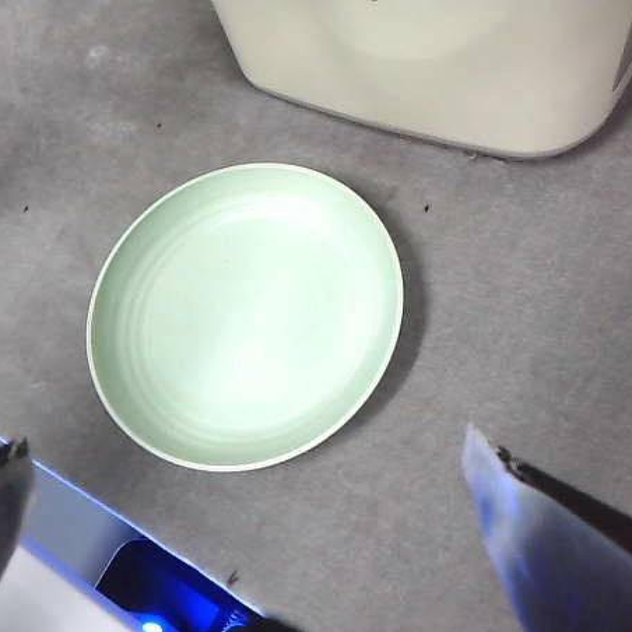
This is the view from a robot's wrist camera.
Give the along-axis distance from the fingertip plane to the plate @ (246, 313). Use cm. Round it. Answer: Still 25 centimetres.
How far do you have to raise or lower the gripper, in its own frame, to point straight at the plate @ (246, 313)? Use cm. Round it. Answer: Move the gripper 6 centimetres down.
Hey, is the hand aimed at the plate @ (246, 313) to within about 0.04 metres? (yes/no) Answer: no
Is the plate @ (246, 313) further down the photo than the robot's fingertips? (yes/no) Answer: No.
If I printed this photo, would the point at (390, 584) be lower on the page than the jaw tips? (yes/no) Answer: Yes.
